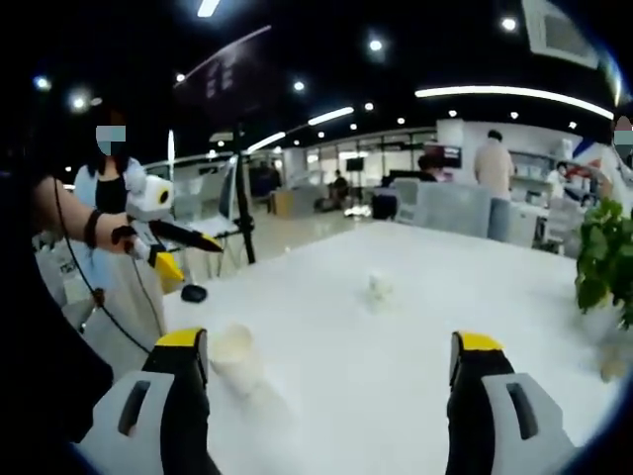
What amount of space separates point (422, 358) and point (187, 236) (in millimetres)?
458

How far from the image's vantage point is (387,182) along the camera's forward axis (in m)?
4.819

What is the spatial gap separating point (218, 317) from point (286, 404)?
0.962 feet

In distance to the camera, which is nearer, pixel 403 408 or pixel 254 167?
pixel 403 408

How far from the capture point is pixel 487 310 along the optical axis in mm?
367

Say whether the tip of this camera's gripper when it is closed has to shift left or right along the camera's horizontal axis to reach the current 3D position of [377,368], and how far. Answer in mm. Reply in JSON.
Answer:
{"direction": "right", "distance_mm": 70}

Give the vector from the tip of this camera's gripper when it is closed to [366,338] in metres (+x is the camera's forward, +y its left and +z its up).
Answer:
(0.232, -0.062, -0.128)

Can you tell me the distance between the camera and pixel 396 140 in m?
5.120

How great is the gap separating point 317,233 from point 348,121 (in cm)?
353.8

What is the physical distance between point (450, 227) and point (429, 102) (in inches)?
167.41

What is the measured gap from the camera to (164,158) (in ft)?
13.740

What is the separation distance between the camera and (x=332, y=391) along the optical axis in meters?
0.252

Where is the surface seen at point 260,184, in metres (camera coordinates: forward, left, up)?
(5.459, 1.832, 1.563)

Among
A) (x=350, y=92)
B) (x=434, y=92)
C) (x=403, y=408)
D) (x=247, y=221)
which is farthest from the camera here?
(x=350, y=92)

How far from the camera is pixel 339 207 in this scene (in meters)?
5.756

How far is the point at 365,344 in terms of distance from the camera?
34.4 cm

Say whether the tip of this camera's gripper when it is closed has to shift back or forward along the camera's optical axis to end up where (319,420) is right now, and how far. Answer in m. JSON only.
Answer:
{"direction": "forward", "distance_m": 0.076}

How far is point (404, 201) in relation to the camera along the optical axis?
2274mm

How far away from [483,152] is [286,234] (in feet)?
11.754

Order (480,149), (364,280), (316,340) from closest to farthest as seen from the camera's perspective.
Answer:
(316,340) < (364,280) < (480,149)

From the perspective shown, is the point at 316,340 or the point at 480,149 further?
the point at 480,149

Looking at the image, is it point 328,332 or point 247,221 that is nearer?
point 328,332

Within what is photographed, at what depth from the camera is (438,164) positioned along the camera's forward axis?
8.317ft

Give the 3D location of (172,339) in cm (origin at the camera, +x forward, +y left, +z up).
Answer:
(7.4, 7.6, -4.9)

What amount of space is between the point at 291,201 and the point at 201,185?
2621 mm

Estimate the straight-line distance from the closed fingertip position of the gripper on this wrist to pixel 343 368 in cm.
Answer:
22.5

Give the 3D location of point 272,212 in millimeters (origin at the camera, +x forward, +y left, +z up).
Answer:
(5705, 1523, 808)
